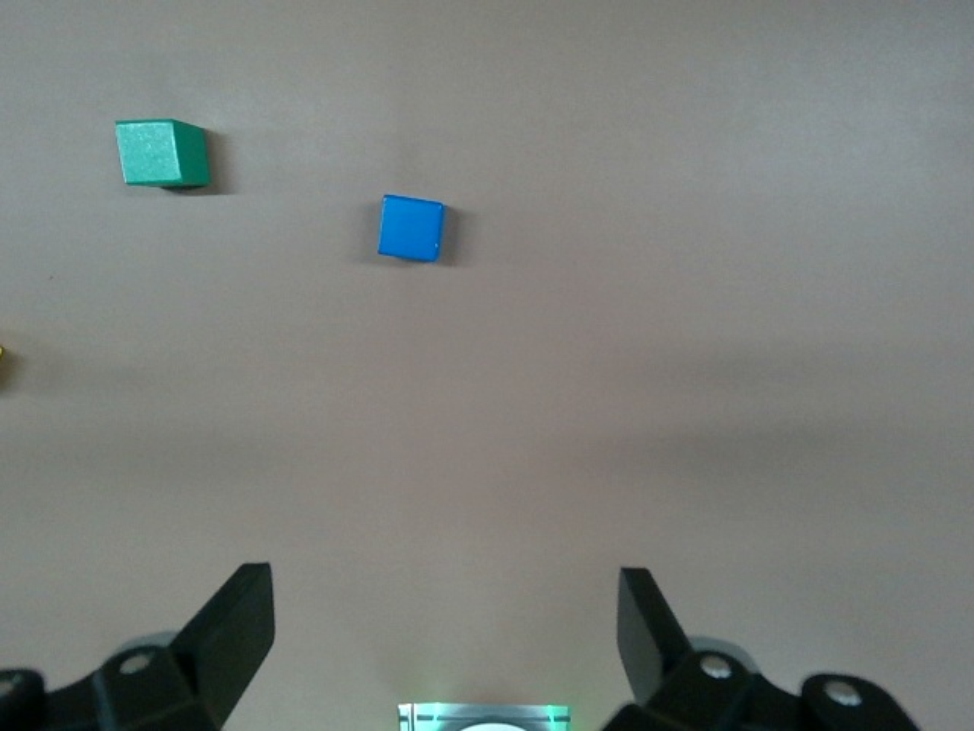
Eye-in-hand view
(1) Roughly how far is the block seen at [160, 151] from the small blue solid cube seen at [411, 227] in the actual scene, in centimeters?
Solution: 21.2 centimeters
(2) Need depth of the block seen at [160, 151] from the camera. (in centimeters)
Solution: 47.6 centimeters
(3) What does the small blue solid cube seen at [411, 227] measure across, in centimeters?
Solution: 5.0 centimeters
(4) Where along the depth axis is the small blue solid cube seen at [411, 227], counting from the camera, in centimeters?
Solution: 49.6 centimeters
